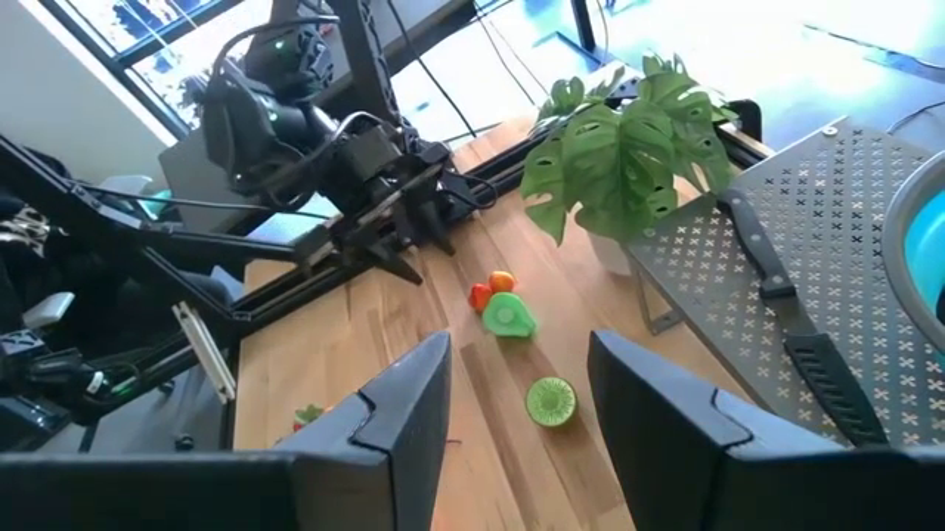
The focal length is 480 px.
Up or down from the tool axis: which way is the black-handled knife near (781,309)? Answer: Go down.
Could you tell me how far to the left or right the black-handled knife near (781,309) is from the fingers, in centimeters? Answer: 18.4 cm right, roughly.
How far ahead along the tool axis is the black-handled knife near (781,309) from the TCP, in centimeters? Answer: Looks like 18.3 cm.
